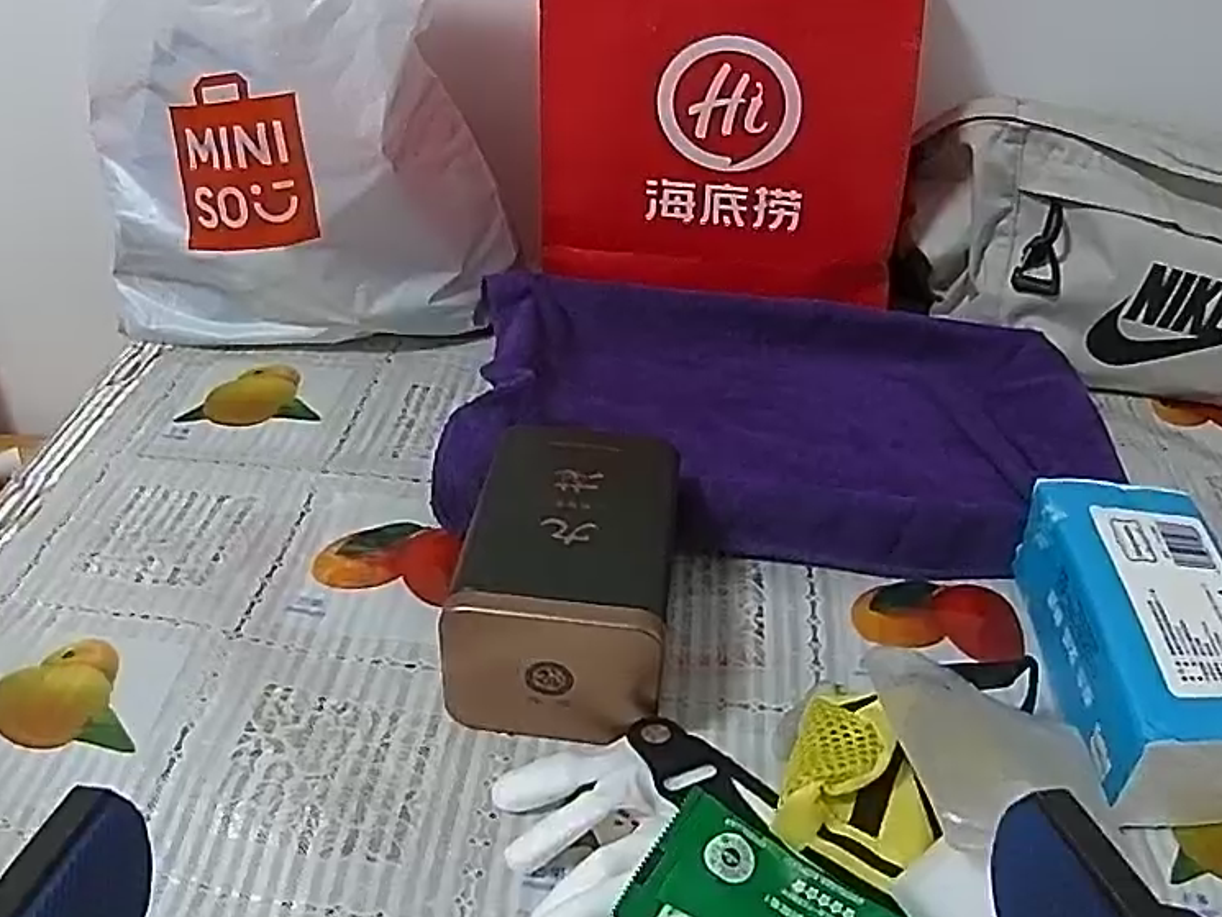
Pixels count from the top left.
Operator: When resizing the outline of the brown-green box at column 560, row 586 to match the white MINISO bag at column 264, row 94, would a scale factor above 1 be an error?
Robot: no
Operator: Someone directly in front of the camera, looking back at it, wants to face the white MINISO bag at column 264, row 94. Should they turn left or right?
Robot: right
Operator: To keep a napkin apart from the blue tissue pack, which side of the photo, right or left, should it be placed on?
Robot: left
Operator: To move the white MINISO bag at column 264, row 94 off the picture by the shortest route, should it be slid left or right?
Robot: left
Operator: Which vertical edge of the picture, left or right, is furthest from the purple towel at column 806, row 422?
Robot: left
